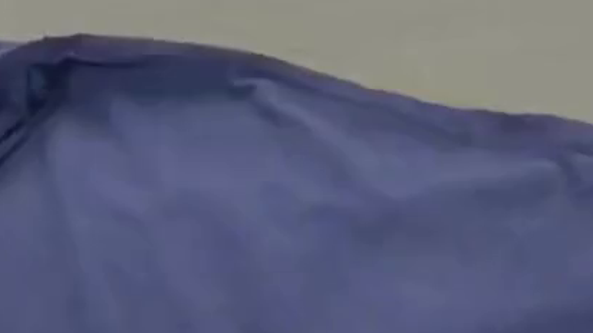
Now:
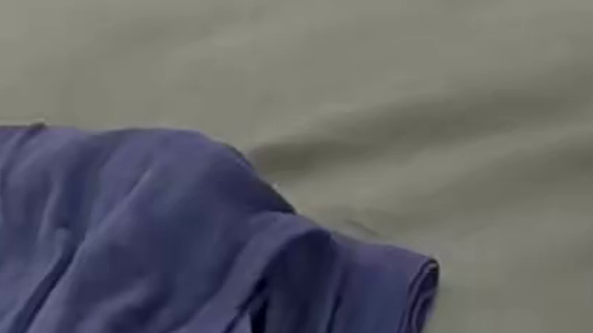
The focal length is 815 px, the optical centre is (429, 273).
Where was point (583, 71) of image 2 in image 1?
[371, 256]
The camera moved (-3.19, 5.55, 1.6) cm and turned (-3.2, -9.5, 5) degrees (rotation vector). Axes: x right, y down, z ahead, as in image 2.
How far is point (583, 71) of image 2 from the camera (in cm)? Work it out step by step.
Same point in image 1: (371, 256)
Lens distortion: too large to triangulate
Estimated depth ≈ 32.0 cm
